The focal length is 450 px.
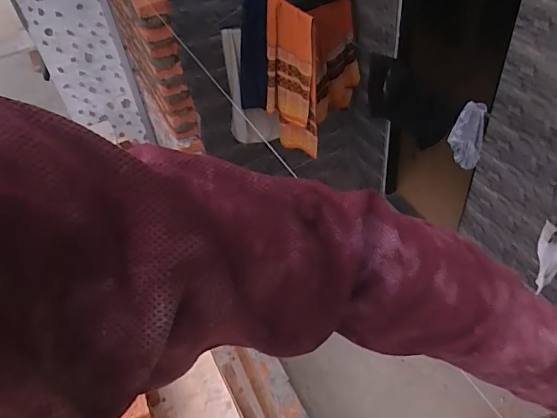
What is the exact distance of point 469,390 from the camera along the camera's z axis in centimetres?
249.5

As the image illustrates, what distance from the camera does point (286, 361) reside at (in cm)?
269.7

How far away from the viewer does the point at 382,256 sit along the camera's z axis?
0.27 metres

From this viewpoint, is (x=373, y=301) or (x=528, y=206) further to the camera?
(x=528, y=206)

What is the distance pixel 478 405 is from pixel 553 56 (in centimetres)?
185.2

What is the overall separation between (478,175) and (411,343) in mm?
2363

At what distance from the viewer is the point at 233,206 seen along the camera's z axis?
0.21 meters

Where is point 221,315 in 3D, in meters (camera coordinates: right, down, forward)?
(-0.023, 0.042, 0.180)

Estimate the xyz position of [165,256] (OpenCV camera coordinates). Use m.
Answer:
(-0.039, 0.017, 0.158)

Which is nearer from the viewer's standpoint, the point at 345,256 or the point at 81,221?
the point at 81,221

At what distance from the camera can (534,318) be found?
306mm

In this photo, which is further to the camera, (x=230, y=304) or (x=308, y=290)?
(x=308, y=290)

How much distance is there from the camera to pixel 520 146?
205.6 cm

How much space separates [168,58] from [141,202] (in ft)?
5.00

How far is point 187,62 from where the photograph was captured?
2.46 meters

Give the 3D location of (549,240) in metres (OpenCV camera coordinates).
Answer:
(0.940, 0.109, 1.521)

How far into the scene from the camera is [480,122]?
4.951 feet

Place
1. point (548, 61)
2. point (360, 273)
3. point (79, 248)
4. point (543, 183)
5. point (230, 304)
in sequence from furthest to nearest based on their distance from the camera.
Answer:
point (543, 183) → point (548, 61) → point (360, 273) → point (230, 304) → point (79, 248)

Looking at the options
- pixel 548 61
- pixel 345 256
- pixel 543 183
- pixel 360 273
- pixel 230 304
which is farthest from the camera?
pixel 543 183

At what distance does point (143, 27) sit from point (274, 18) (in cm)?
71.3

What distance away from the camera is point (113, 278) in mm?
146
